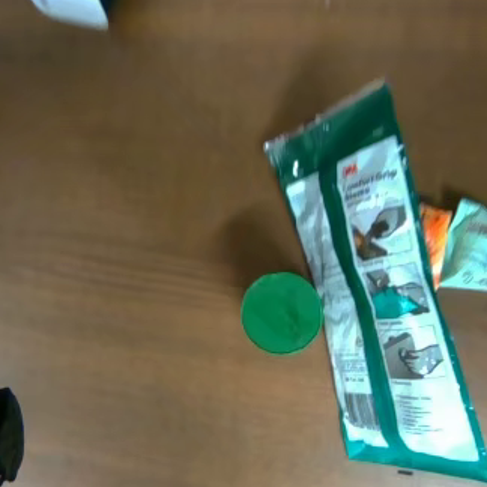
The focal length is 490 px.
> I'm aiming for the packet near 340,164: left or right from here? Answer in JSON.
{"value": "right"}
